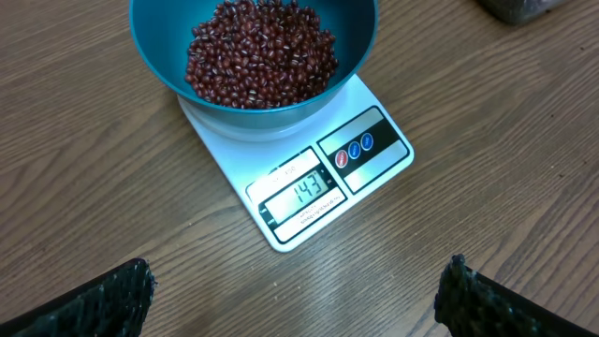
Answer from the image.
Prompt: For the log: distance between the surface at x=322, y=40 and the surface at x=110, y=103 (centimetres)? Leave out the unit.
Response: 20.7

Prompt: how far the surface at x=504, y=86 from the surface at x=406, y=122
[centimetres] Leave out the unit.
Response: 12.1

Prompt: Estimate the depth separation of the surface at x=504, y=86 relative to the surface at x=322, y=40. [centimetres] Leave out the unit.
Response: 6.0

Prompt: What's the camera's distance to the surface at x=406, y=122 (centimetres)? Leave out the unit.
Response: 29.9

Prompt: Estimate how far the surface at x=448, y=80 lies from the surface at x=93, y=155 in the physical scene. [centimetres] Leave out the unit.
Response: 35.5

